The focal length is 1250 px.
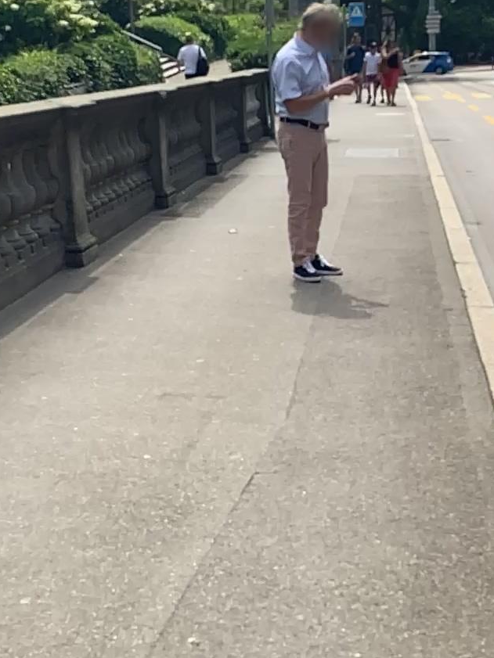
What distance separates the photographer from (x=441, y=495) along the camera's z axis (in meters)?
4.03

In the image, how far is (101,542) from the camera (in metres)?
3.62

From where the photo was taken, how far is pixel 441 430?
187 inches

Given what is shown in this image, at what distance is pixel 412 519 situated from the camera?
3.82 m

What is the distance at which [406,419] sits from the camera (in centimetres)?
486

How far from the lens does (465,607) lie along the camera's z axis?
3.20 m

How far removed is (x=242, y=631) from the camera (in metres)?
3.09
